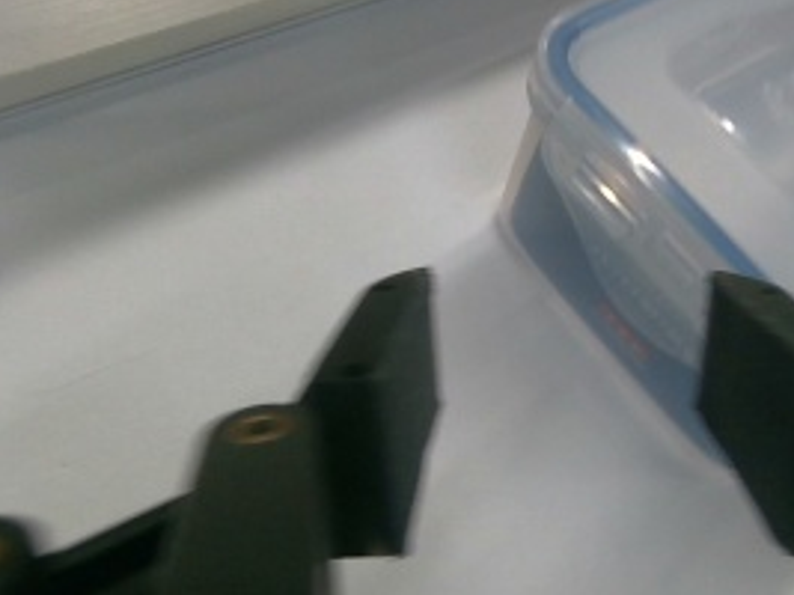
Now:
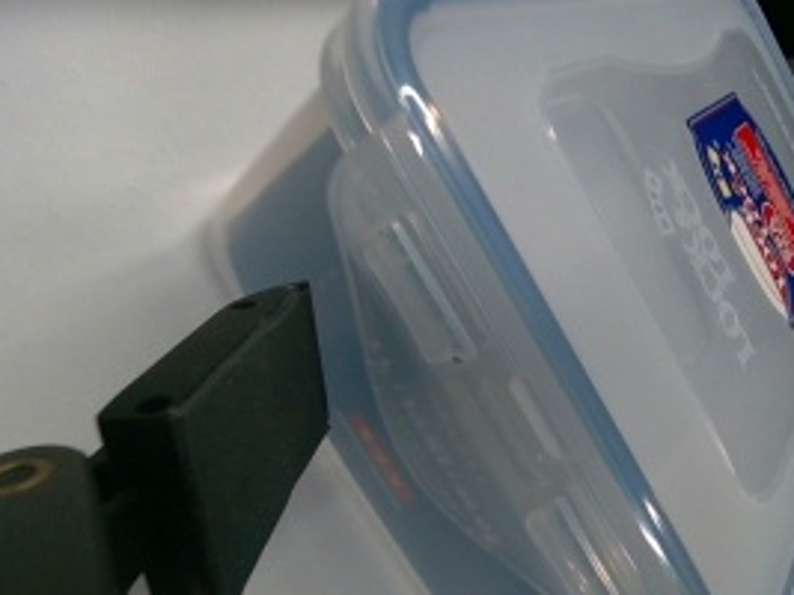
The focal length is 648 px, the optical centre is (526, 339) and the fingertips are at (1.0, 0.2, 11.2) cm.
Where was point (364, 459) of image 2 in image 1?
[614, 338]
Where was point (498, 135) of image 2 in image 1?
[640, 91]
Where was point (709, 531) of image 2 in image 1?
out of view
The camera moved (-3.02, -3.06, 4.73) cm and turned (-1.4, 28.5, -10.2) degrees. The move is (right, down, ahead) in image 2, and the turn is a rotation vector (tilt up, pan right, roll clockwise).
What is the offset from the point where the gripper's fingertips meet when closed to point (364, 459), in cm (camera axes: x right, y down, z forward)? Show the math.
In image 1: (614, 338)
Lens distortion: small
Corrected for the turn = (614, 338) rotated by (1.4, -28.5, 10.2) degrees = (282, 308)
Disparity in y = 308 - 459 = -151 px
Pixels from centre = 308 - 339 = -31 px
Depth = (focal length · move down - pixels from centre · move ahead) / disparity = (648 · (-3.06) - (-31) · 4.73) / (-151) = (-1982.88 - (-146.63)) / (-151) = -1836.25 / (-151) = 12.2 cm
Right of the camera = (x - centre x) · depth / focal length = (364 - 526) · 12.2 / 648 = -3.0 cm
Down from the camera = (y - centre y) · depth / focal length = (459 - 339) · 12.2 / 648 = 2.3 cm
Offset = (right, down, depth) - fingertips = (-3.0, 2.3, 12.2) - (1.0, 0.2, 11.2) = (-4.0, 2.1, 1.0) cm
Would the fingertips close on that exact spot? no
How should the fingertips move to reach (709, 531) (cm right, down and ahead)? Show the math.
In image 1: out of view, so can't triangulate
Estimated depth ≈ 10.4 cm
Right of the camera = (x - centre x) · depth / focal length = (709 - 526) · 10.4 / 648 = 2.9 cm
Down from the camera = (y - centre y) · depth / focal length = (531 - 339) · 10.4 / 648 = 3.1 cm
Offset = (right, down, depth) - fingertips = (2.9, 3.1, 10.4) - (1.0, 0.2, 11.2) = (1.9, 2.9, -0.8) cm
Would the fingertips close on that exact spot? no
